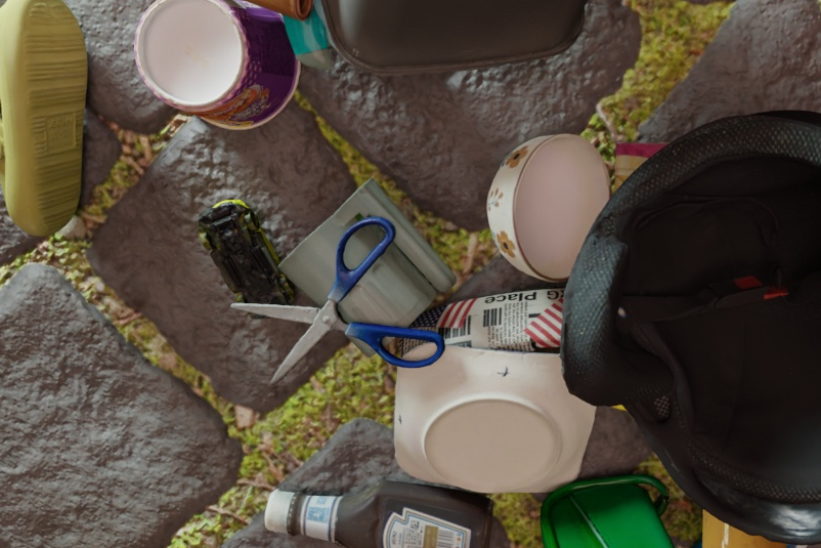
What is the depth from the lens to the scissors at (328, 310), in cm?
71.6
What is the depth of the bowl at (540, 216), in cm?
73.7
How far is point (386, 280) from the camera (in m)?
0.702
